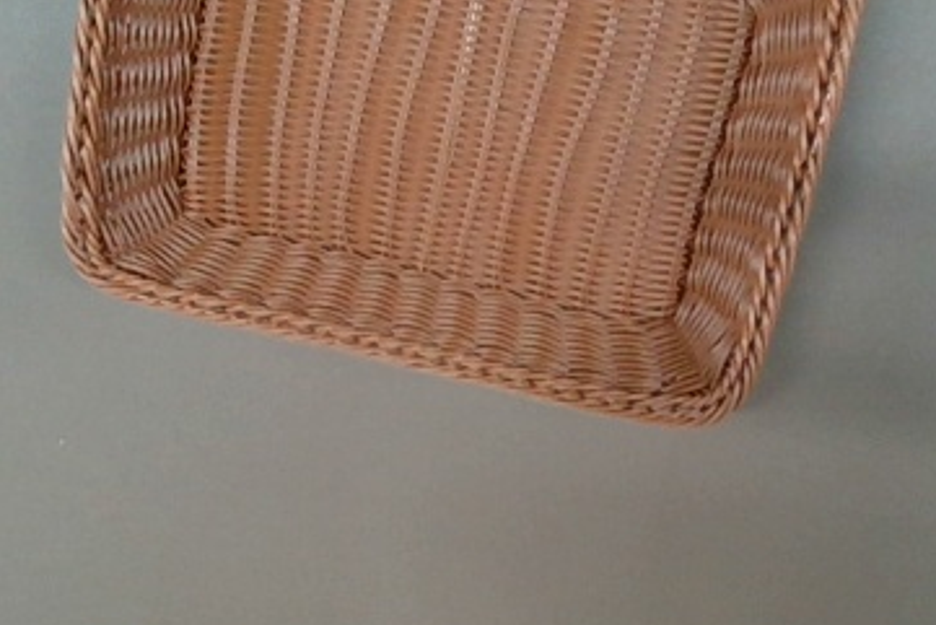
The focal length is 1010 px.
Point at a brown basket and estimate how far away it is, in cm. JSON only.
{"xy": [447, 94], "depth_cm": 51.4}
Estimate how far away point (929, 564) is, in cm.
57.0
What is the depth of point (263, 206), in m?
0.533
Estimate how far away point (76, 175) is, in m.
0.475
